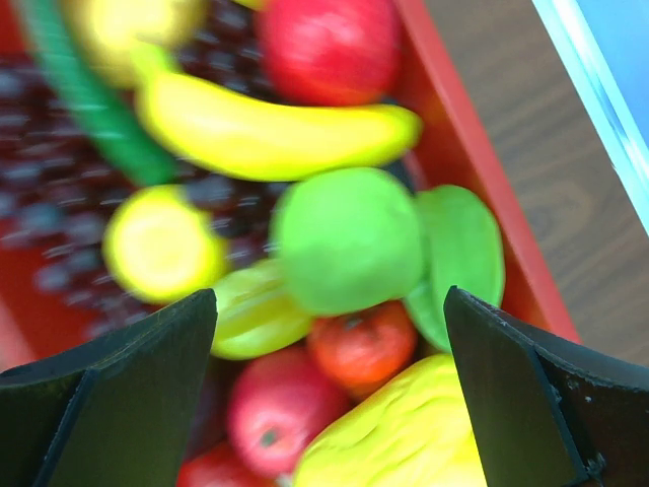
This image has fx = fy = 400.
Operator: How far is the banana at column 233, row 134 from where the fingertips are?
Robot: ~8.7 centimeters
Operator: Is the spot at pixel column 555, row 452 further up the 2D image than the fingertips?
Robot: no
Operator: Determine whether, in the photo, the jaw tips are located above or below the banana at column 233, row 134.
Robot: below
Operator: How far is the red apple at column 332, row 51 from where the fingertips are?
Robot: ~12.0 centimeters
